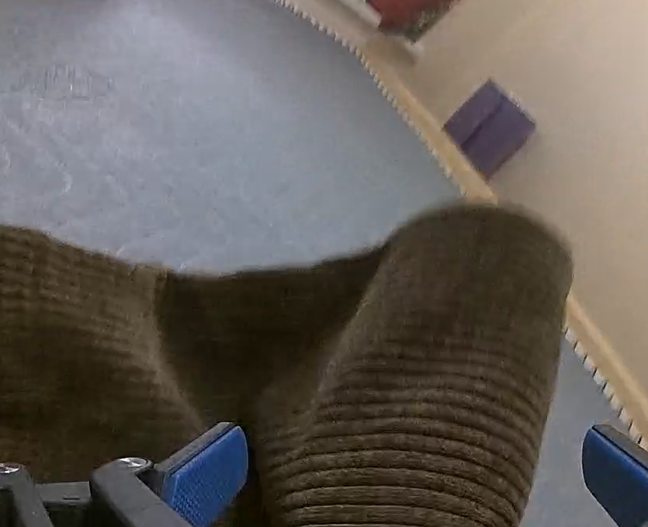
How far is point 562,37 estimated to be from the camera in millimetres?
1649

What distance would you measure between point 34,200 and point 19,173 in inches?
1.16

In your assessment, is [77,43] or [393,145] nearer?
[77,43]

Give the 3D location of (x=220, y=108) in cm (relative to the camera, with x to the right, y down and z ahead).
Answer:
(-13.8, -20.0, 72.1)

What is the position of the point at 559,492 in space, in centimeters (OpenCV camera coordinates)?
(25.4, 25.4, 55.8)

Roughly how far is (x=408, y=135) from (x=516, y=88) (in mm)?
613

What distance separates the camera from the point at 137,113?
56.8 centimetres

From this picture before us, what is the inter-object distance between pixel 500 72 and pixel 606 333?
93.3 cm

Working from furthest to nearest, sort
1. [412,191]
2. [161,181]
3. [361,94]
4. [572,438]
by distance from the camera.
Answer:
[361,94] > [412,191] > [572,438] > [161,181]

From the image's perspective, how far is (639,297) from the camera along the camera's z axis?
4.453 ft

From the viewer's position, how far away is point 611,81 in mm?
1513

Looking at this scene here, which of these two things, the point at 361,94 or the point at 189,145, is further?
the point at 361,94

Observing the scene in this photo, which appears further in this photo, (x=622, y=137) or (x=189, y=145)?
(x=622, y=137)

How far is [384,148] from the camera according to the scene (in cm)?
111.6

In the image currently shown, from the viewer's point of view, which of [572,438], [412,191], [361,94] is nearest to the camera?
[572,438]

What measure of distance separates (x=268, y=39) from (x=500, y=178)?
0.889m

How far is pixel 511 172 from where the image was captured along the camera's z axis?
1.683 m

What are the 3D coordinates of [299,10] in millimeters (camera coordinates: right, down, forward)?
(-92, -729, 1555)

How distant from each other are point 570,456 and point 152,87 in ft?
2.232

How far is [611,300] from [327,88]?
93.1 centimetres

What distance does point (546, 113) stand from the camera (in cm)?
164.1

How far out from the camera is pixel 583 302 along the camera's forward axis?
1456 millimetres

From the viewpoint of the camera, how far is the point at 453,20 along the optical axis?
5.605 ft
